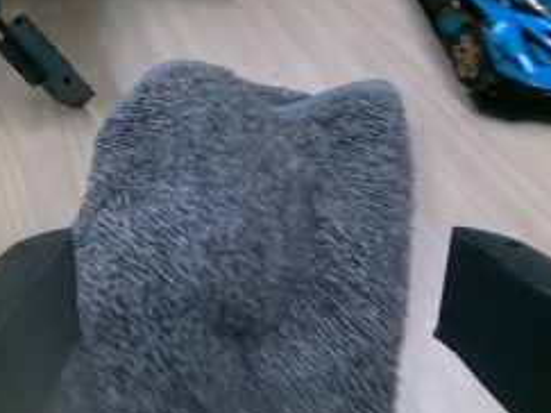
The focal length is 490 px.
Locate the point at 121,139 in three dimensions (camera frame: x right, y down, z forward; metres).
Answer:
(-0.045, -0.020, 0.141)

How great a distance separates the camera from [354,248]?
14.6 cm

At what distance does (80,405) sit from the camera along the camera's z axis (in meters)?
0.10

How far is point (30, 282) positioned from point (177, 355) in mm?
52

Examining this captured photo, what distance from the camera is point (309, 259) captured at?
14.3 cm

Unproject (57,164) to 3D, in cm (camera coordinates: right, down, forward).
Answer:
(-9.0, -1.7, 19.5)

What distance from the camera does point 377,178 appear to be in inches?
6.00

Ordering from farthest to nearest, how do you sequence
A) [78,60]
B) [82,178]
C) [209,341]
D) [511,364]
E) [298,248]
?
[78,60] > [82,178] > [298,248] > [209,341] > [511,364]

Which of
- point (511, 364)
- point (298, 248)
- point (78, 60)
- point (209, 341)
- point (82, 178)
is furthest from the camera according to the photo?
point (78, 60)

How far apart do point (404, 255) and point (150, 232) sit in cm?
7.6

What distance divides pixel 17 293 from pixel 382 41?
7.72 inches

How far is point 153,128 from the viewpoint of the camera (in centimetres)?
14.1

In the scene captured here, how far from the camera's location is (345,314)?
140mm

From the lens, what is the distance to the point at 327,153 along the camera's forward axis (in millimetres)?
154

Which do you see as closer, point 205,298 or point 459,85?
point 205,298

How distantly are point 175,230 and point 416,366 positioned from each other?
0.277 ft

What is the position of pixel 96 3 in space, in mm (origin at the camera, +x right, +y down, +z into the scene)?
(-92, -104, 246)

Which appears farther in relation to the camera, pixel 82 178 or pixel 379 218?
pixel 82 178

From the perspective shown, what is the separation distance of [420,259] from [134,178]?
0.10 m

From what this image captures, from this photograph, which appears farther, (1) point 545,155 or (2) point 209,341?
(1) point 545,155

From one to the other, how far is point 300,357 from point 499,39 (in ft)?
0.45

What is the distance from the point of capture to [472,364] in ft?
0.30

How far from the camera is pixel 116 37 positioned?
9.16 inches
